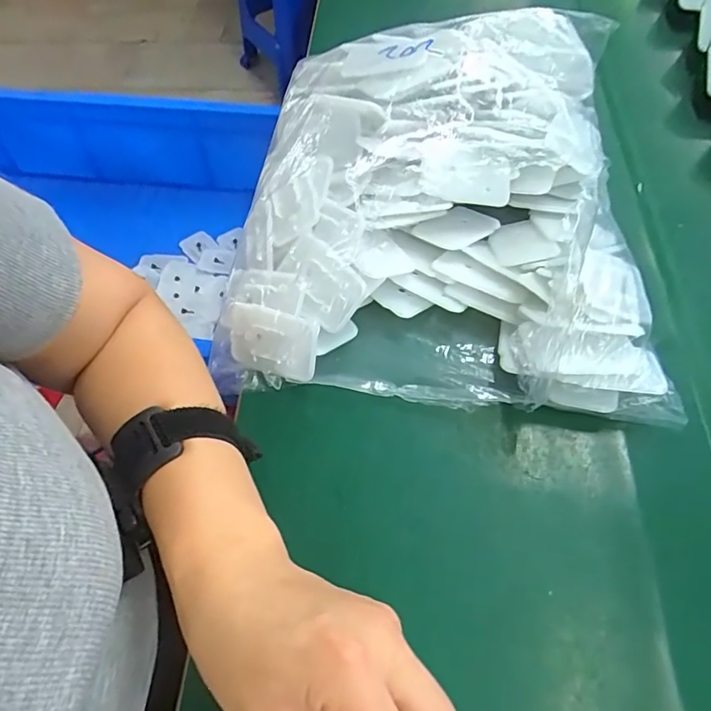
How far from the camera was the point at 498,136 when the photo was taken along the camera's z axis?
1.178ft

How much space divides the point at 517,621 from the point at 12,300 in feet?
0.955

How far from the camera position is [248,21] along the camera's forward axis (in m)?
1.492

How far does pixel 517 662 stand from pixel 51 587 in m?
0.220

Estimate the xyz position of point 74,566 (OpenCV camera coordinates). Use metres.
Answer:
(-0.098, 0.074, 0.180)

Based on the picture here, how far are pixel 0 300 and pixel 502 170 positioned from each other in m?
0.297

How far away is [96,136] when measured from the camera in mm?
753

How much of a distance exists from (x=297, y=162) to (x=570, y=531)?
0.301 meters

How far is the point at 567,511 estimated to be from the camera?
11.67 inches

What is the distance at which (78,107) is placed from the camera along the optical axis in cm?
72.4

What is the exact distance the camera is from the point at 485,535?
0.297 m

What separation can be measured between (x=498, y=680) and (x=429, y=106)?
36.0 cm

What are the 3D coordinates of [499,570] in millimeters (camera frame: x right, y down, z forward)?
(81, 121, 287)

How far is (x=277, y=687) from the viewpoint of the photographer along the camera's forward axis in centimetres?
17.5

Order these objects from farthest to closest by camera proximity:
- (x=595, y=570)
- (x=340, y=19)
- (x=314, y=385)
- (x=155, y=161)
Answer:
(x=340, y=19) → (x=155, y=161) → (x=314, y=385) → (x=595, y=570)

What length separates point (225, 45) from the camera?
164.7cm

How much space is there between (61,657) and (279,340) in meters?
0.206

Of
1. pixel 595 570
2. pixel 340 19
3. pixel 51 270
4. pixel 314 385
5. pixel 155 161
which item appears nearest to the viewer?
pixel 51 270

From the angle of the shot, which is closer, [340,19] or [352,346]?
[352,346]

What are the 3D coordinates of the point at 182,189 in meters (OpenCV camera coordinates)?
(-0.265, -0.255, 0.790)

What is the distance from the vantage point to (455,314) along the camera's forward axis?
1.161ft

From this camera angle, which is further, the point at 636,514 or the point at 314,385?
the point at 314,385

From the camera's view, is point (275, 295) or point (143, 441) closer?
point (143, 441)
